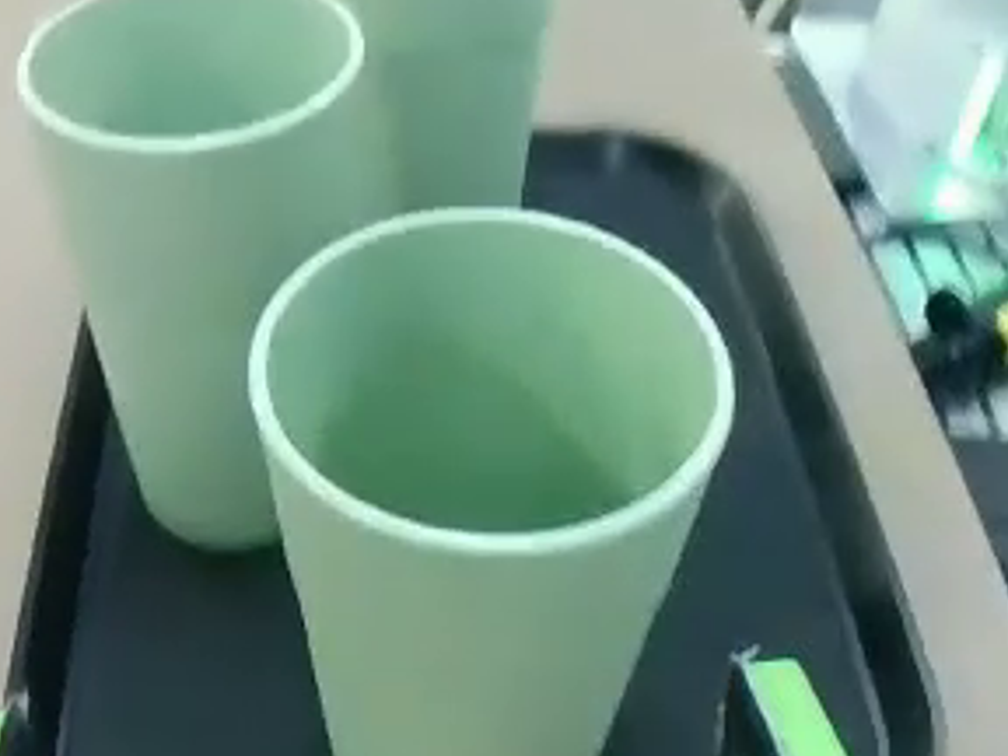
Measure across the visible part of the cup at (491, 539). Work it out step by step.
Actual size ≈ 7.4 cm
Edge pixels: (296, 584), (703, 492)
Size in pixels = √((703 - 296)² + (584 - 492)²) = 417 px
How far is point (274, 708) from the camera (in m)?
0.344
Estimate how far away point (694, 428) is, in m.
0.232
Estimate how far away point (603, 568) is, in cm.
20.1
